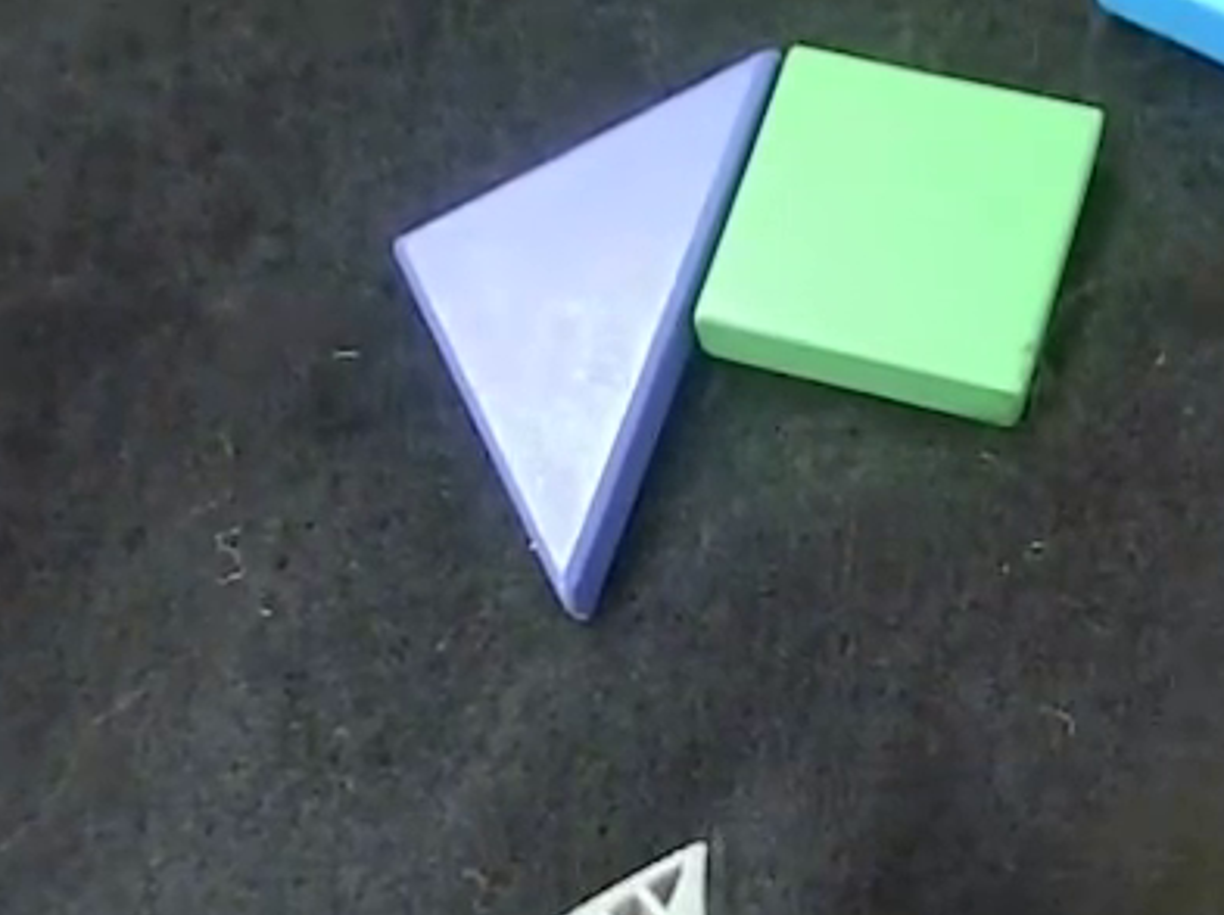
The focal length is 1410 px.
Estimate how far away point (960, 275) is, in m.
0.15
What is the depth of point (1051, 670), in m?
0.15
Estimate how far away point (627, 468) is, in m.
0.15
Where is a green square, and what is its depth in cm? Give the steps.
Location: (898, 234)
Edges: (738, 190), (1061, 271)
Size in pixels = sqrt((1061 - 738)**2 + (271 - 190)**2) = 333 px
Actual size ~ 3.6 cm
Depth = focal length * actual size / size in pixels = 1410 * 3.6 / 333 = 15.2 cm
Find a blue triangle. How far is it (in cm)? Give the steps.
Location: (559, 281)
Edges: (395, 248), (690, 339)
Size in pixels = sqrt((690 - 395)**2 + (339 - 248)**2) = 309 px
Actual size ~ 3.6 cm
Depth = focal length * actual size / size in pixels = 1410 * 3.6 / 309 = 16.4 cm
